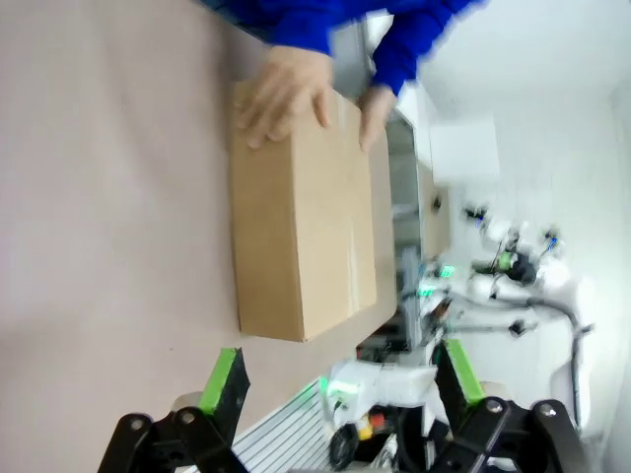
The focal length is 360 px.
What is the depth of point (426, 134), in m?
2.05
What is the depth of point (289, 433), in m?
0.78
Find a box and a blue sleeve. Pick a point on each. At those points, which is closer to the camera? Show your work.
Box: pixel (303, 246), depth ~ 41.9 cm
Blue sleeve: pixel (412, 33), depth ~ 57.6 cm
Comparison: 41.9 < 57.6
Answer: box
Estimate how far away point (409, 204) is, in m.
1.89
